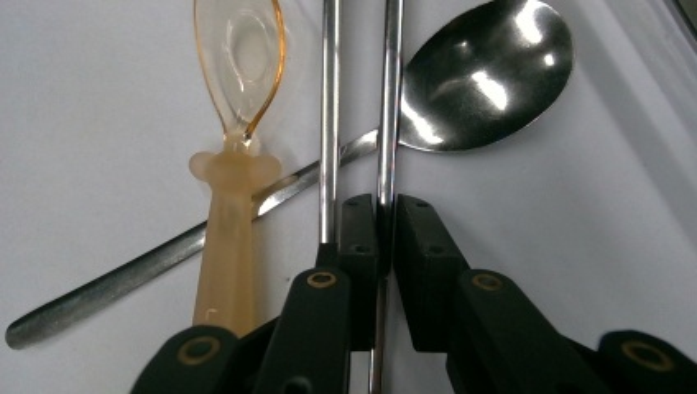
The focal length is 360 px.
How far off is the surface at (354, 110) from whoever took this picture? about 0.109 m
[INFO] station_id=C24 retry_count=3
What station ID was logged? The logged station ID is C24.
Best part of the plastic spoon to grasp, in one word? Handle
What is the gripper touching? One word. Rod
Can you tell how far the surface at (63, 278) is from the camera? about 0.114 m
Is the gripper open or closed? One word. Closed
